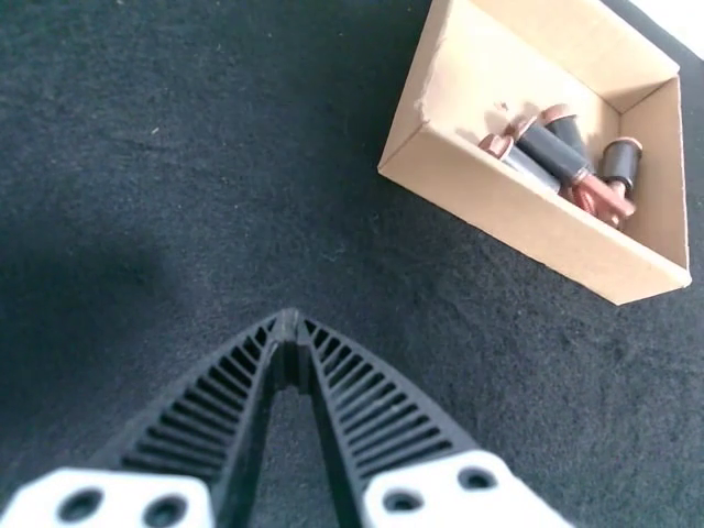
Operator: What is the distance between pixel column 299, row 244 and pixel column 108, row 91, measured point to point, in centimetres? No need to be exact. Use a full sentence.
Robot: In the real scene, pixel column 299, row 244 and pixel column 108, row 91 are separated by 9 cm, point to point.
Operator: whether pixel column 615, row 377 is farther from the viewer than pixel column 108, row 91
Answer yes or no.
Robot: yes
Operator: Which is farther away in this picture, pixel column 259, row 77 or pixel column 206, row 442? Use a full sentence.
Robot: Measured from the camera, the farther of pixel column 259, row 77 and pixel column 206, row 442 is pixel column 259, row 77.
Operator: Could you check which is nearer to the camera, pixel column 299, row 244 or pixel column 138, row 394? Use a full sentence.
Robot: Comparing pixel column 299, row 244 with pixel column 138, row 394, the nearer to the camera is pixel column 138, row 394.
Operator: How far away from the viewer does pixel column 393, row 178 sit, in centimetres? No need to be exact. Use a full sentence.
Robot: Pixel column 393, row 178 is at a depth of 22 cm.
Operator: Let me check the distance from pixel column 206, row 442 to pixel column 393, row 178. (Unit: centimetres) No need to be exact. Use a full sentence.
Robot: The direct distance between pixel column 206, row 442 and pixel column 393, row 178 works out to 16 cm.
